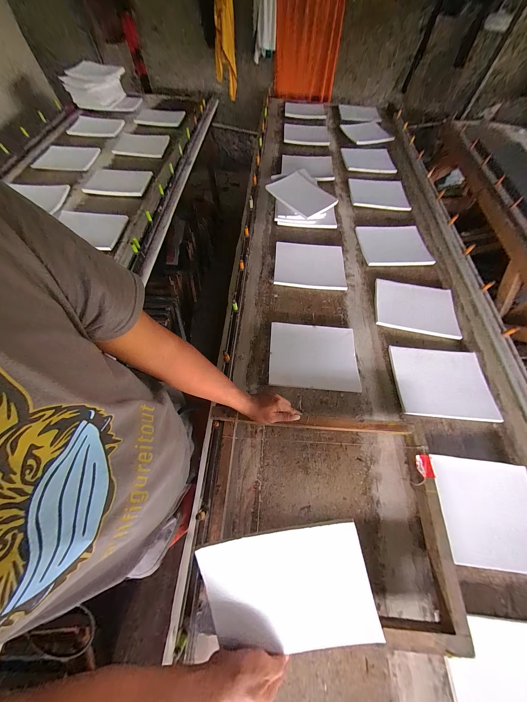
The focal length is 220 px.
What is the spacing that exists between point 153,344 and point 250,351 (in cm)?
36.7

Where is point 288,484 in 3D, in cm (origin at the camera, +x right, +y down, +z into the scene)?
(6.1, 33.0, 55.1)

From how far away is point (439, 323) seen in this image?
803mm

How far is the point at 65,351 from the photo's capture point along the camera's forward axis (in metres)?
0.22

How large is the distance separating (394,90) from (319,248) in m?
1.79

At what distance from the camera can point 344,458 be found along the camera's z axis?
0.58 m

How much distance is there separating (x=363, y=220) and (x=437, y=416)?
0.87 meters

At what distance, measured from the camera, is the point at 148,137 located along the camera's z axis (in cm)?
114.2

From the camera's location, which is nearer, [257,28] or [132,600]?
[132,600]

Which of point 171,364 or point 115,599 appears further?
point 115,599

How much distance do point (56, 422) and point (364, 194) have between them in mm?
1306

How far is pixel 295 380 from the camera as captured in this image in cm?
66.4

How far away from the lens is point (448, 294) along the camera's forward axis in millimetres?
778

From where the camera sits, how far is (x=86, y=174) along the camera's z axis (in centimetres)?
102.5

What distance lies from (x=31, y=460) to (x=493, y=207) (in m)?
1.87

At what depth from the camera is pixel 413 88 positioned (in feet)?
4.86

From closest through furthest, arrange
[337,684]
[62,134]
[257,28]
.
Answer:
[337,684] → [62,134] → [257,28]

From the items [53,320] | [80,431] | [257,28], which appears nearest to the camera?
[53,320]

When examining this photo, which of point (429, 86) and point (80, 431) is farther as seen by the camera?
point (429, 86)

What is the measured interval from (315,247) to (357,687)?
1131 mm

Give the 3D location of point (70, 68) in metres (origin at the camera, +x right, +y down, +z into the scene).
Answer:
(-0.948, -1.392, 1.100)

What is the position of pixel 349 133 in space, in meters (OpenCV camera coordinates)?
(0.490, -1.246, 1.278)

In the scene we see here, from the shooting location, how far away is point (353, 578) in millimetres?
368
